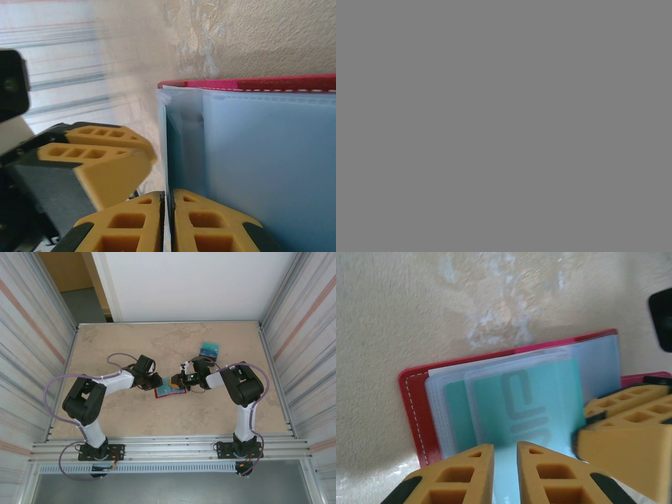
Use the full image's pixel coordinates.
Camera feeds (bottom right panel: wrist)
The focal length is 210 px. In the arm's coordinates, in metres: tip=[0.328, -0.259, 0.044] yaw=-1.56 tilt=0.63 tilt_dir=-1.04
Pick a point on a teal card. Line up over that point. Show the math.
Teal card: pixel (535, 404)
Spot straight below the gripper: (497, 445)
Gap right in the picture ≈ 0.019 m
Gap up in the picture ≈ 0.019 m
Picture right, in the arm's axes = (cos(yaw), sin(yaw)) = (cos(-1.56), sin(-1.56)) = (0.011, -1.000)
Picture up, in the arm's axes = (-sin(yaw), cos(yaw)) = (1.000, 0.011)
Move = gap right × picture right + gap up × picture up = 0.019 × (0.011, -1.000) + 0.019 × (1.000, 0.011) = (0.019, -0.019) m
New position = tip + move = (0.328, -0.259) + (0.019, -0.019) = (0.347, -0.278) m
Length of the move = √(0.019² + (-0.019)²) = 0.027 m
Lined up before moving (within 0.02 m)? 0.027 ≥ 0.02, so no
